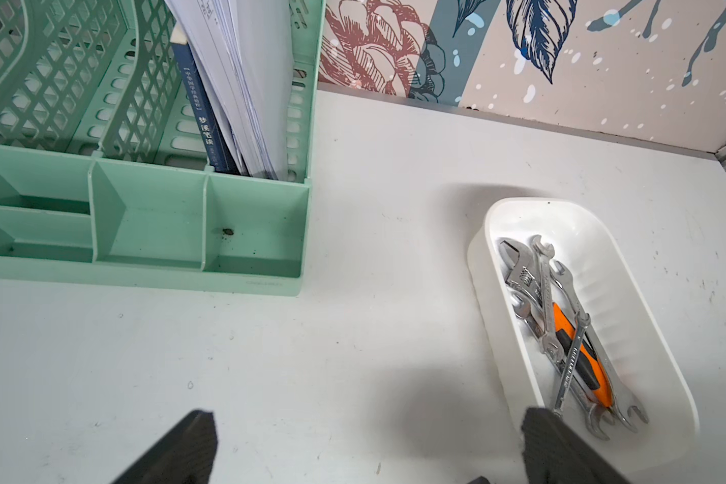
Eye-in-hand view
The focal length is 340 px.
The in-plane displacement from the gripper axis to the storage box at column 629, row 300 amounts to 275 mm to the right and 140 mm down.
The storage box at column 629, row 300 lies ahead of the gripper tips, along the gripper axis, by 229 mm.
